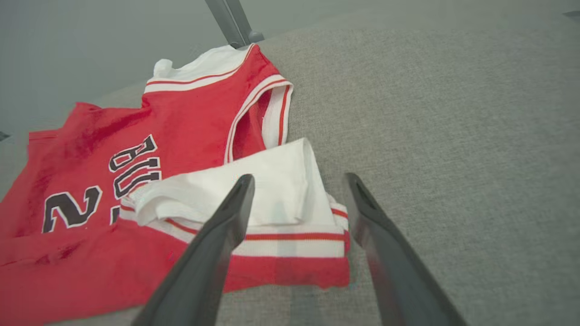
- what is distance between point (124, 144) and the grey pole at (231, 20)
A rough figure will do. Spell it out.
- four hundred sixty-eight millimetres
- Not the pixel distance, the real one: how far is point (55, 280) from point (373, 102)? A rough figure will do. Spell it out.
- three hundred four millimetres
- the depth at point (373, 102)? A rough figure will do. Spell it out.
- one hundred ninety-three millimetres
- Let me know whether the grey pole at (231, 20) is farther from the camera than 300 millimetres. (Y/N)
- Y
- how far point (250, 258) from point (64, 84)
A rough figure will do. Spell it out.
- eight hundred eighty-nine millimetres
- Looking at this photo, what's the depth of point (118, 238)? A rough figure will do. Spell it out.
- one hundred seventy millimetres
